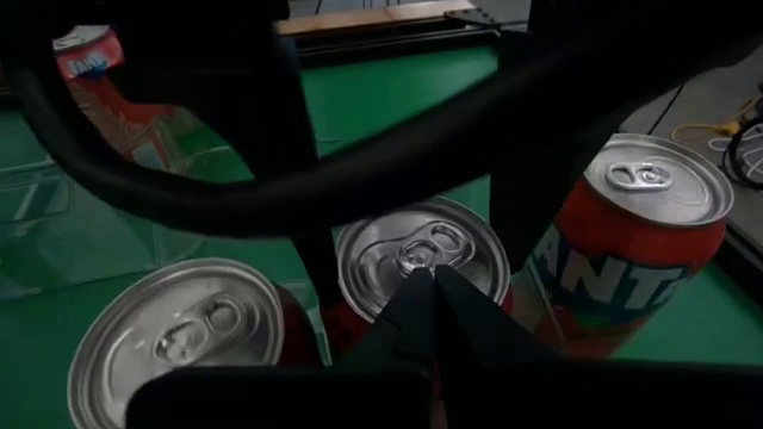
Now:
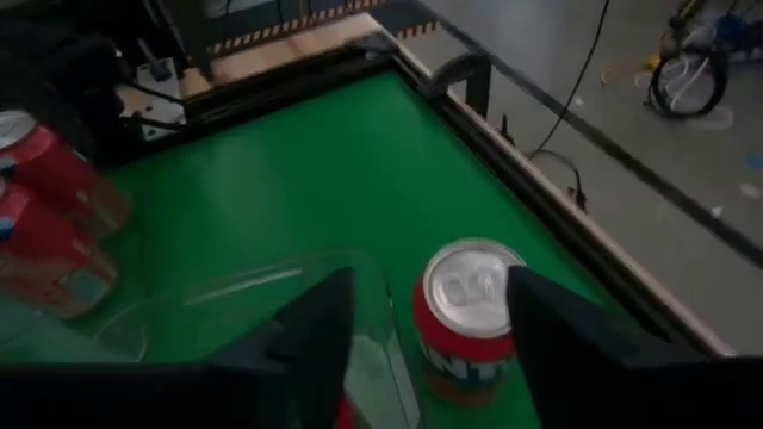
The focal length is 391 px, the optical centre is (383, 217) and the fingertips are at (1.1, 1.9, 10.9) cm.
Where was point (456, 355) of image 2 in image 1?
[615, 257]
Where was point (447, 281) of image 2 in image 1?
[611, 167]
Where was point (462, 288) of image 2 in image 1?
[632, 176]
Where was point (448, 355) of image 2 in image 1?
[602, 258]
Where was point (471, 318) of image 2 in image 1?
[650, 205]
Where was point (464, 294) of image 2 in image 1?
[634, 182]
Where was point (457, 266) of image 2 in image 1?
[627, 157]
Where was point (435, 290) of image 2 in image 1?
[596, 173]
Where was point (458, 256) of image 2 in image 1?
[629, 150]
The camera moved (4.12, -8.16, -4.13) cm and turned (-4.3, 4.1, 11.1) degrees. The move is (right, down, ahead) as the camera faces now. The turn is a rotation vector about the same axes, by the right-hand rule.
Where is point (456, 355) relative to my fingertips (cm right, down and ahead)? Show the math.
Match in image 1: (615, 257)
Lens distortion: small
Corrected for the turn = (615, 257) rotated by (4.3, -4.1, -11.1) degrees = (579, 186)
Parallax in y = 186 - 355 = -169 px
Pixels from centre = 186 - 217 = -31 px
Depth = (focal length × move down - pixels from centre × move ahead) / parallax = (391 × (-8.16) - (-31) × (-4.13)) / (-169) = (-3190.56 - 128.03) / (-169) = -3318.59 / (-169) = 19.6 cm
Right of the camera = (x - centre x) × depth / focal length = (456 - 383) × 19.6 / 391 = 3.7 cm
Down from the camera = (y - centre y) × depth / focal length = (355 - 217) × 19.6 / 391 = 6.9 cm
From the fingertips = (right, down, depth) - fingertips = (3.7, 6.9, 19.6) - (1.1, 1.9, 10.9) = (2.6, 5.0, 8.7) cm
Would closing now pinch that exact spot? no
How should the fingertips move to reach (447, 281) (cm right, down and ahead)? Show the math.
Match in image 1: (611, 167)
Lens distortion: small
Corrected for the turn = (611, 167) rotated by (4.3, -4.1, -11.1) degrees = (562, 100)
Parallax in y = 100 - 281 = -181 px
Pixels from centre = 100 - 217 = -117 px
Depth = (focal length × move down - pixels from centre × move ahead) / parallax = (391 × (-8.16) - (-117) × (-4.13)) / (-181) = (-3190.56 - 483.21) / (-181) = -3673.77 / (-181) = 20.3 cm
Right of the camera = (x - centre x) × depth / focal length = (447 - 383) × 20.3 / 391 = 3.3 cm
Down from the camera = (y - centre y) × depth / focal length = (281 - 217) × 20.3 / 391 = 3.3 cm
From the fingertips = (right, down, depth) - fingertips = (3.3, 3.3, 20.3) - (1.1, 1.9, 10.9) = (2.2, 1.4, 9.4) cm
Would closing now pinch that exact spot? no
